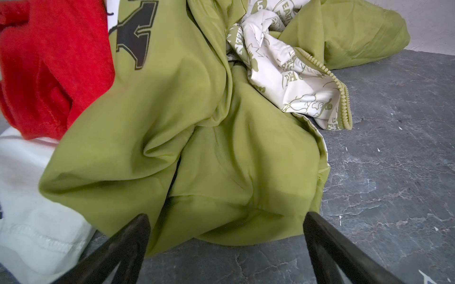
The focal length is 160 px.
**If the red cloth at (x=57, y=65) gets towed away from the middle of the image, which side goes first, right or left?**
Left

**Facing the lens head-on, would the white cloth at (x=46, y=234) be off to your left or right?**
Right

